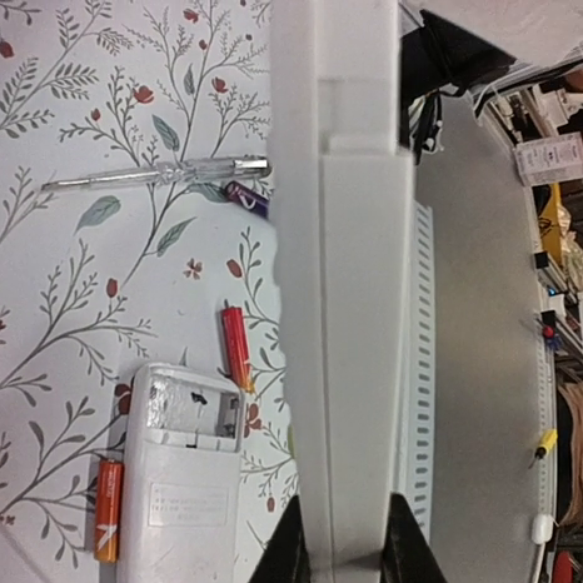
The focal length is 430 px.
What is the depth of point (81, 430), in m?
0.145
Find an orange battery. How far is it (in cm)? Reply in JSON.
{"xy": [110, 474], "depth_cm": 14.2}
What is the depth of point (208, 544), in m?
0.157
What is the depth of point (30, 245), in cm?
14.2
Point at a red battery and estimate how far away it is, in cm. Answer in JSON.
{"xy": [238, 353], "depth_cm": 20.5}
